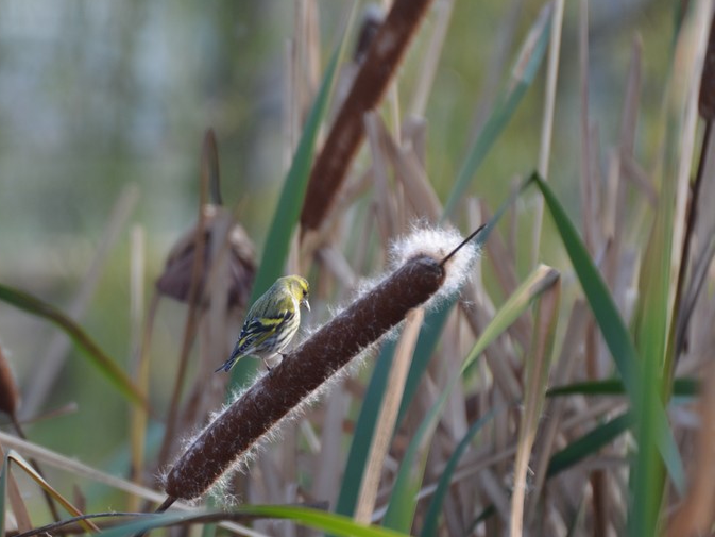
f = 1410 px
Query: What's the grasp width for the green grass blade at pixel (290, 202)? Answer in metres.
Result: 0.02 meters.
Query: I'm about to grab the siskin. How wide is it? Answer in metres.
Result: 0.04 meters.
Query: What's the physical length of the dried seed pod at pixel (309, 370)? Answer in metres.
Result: 0.30 meters.
